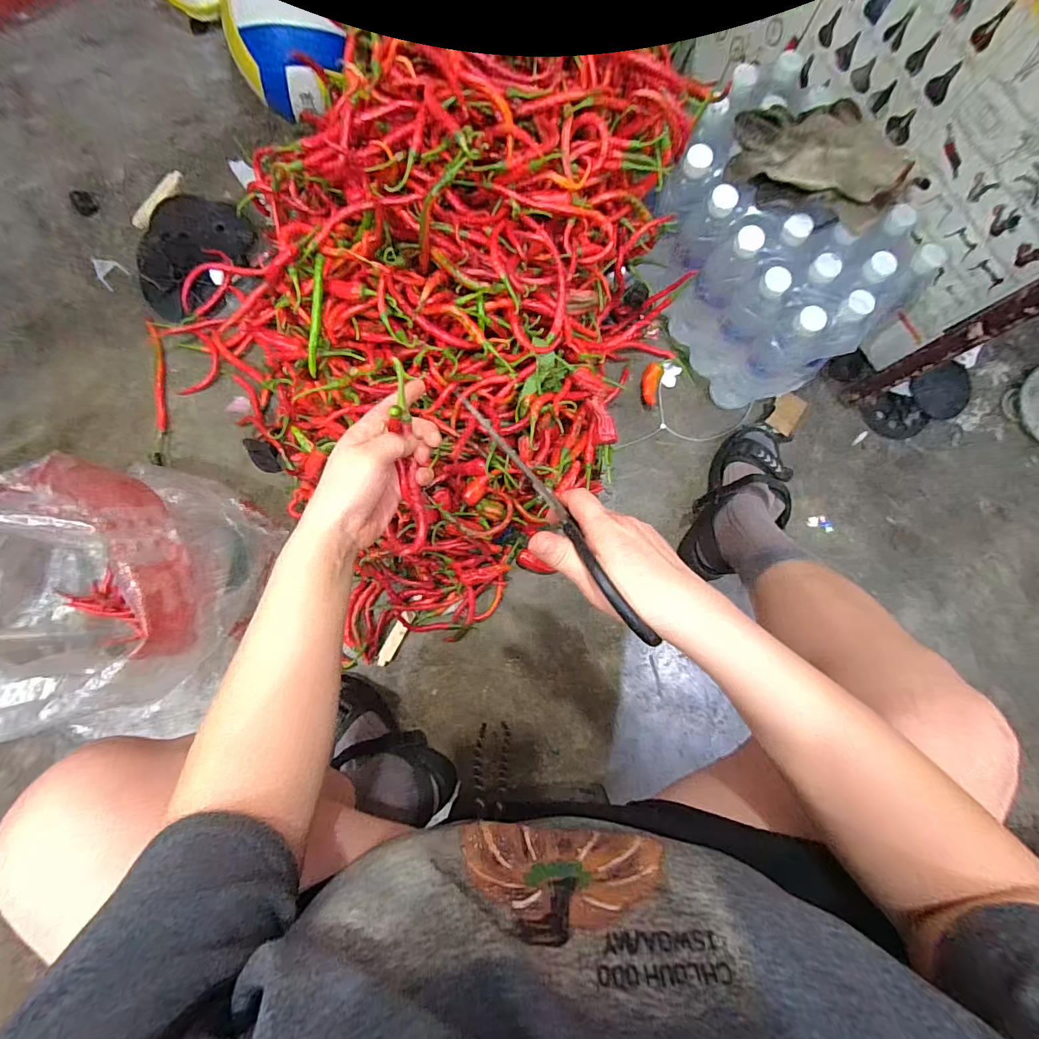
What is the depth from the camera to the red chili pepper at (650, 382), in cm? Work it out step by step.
Edges: (657, 362), (646, 408)
Physical span across the line of sight ≈ 7.4 cm
Apparent span = √((657 - 646)² + (408 - 362)²) = 47 px
Focal length ≈ 460 px
Distance = focal length × physical span / apparent span = 460 × 7.4 / 47 = 72.4 cm
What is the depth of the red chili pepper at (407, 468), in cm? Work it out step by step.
Edges: (401, 362), (410, 556)
Physical span across the line of sight ≈ 16.4 cm
Apparent span = √((410 - 401)² + (556 - 362)²) = 194 px
Distance = focal length × physical span / apparent span = 460 × 16.4 / 194 = 38.9 cm
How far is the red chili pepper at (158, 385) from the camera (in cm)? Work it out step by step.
Edges: (157, 327), (161, 465)
Physical span across the line of sight ≈ 21.7 cm
Apparent span = √((161 - 157)² + (465 - 327)²) = 138 px
Distance = focal length × physical span / apparent span = 460 × 21.7 / 138 = 72.3 cm
